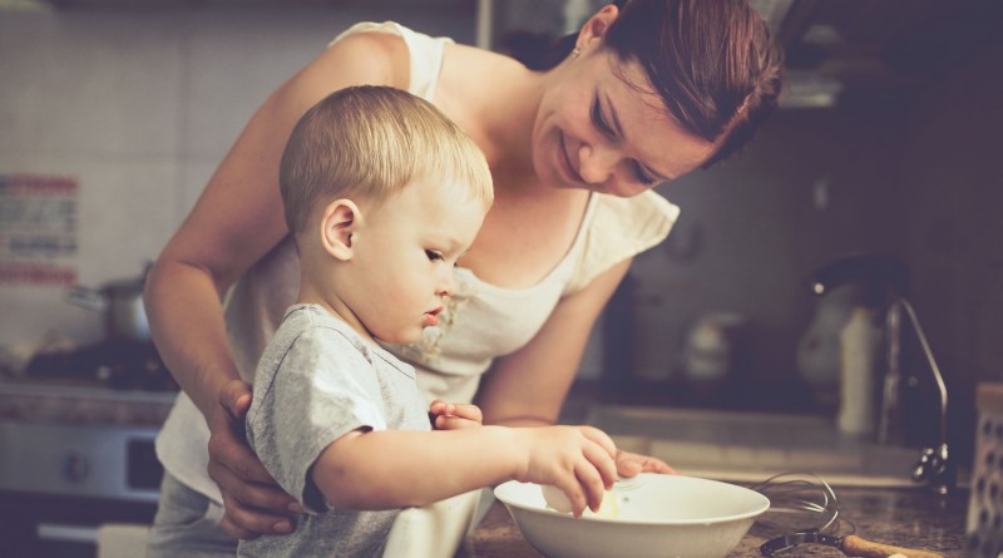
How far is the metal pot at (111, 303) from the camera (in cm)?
224.0
